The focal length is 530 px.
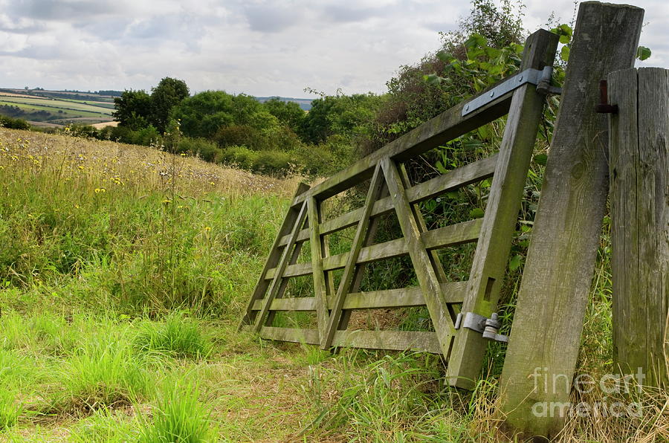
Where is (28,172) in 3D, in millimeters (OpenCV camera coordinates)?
(-4614, -746, 8055)

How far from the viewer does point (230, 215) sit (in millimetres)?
8766

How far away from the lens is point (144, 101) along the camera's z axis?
5897 centimetres

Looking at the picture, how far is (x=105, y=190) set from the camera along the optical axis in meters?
8.05

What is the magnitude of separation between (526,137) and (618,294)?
797 mm

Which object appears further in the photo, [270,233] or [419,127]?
[270,233]

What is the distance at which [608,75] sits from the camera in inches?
88.5

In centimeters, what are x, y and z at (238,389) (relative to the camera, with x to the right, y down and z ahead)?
(-63, 110, 349)

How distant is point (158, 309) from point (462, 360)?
398 centimetres

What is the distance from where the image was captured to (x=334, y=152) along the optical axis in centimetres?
862

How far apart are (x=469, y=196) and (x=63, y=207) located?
19.9 ft

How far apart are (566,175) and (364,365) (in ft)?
6.34

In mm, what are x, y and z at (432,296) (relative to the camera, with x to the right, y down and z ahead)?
(518, 393, 2809)

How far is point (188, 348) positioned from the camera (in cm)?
434

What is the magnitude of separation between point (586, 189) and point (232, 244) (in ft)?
20.7

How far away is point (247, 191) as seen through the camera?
11445 mm

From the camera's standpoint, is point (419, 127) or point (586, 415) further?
point (419, 127)

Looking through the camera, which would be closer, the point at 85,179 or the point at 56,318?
the point at 56,318

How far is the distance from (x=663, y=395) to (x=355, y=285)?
2.13 metres

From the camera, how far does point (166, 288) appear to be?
572 cm

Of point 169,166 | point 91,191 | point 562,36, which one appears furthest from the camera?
point 169,166

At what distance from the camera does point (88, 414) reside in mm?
2982

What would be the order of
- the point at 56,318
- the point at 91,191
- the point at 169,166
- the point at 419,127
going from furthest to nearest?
the point at 169,166 → the point at 91,191 → the point at 56,318 → the point at 419,127
